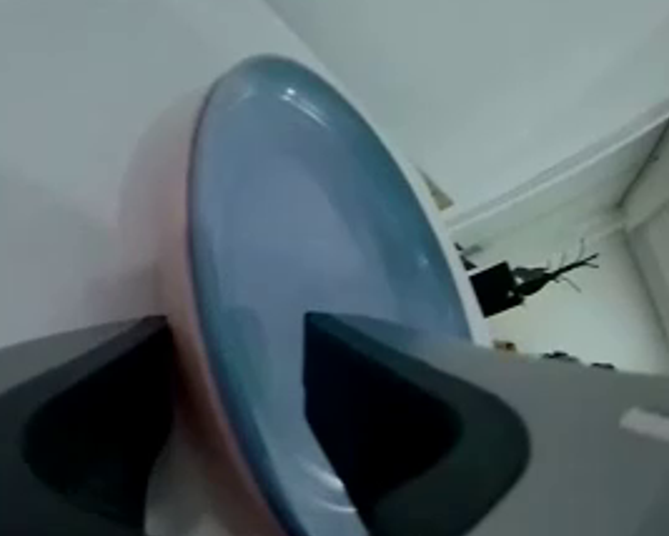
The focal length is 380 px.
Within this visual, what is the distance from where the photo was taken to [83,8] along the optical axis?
128 mm

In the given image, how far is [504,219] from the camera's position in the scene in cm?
271.2

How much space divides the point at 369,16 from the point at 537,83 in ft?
1.96

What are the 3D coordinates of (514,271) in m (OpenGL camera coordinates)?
(1.444, -0.082, -3.114)

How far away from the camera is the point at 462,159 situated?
1168 millimetres

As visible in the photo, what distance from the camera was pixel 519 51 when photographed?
2.369ft

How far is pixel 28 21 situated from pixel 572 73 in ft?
3.85

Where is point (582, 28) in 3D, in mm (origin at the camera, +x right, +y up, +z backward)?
(601, 486, -708)

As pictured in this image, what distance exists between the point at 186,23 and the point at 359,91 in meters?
0.54

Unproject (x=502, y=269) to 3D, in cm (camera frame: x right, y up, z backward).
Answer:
(135.9, -5.5, -316.0)

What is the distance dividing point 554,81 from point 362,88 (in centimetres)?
59.0

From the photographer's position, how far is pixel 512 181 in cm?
154.2

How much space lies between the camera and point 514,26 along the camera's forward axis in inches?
25.22

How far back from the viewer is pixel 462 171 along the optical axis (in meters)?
1.26

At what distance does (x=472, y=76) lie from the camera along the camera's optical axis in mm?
760

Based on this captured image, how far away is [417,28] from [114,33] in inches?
22.89

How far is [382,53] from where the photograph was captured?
1.997ft

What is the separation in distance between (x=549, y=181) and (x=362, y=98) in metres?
1.24
